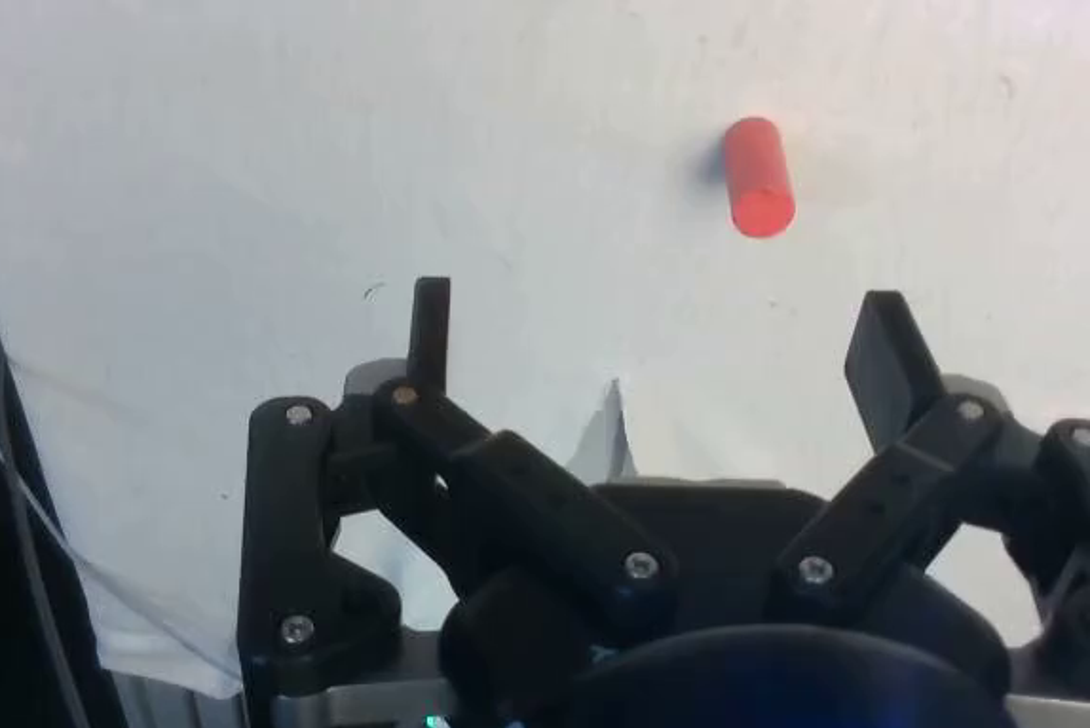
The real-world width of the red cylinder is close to 2.6 cm.
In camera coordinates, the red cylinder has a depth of 52.7 cm.
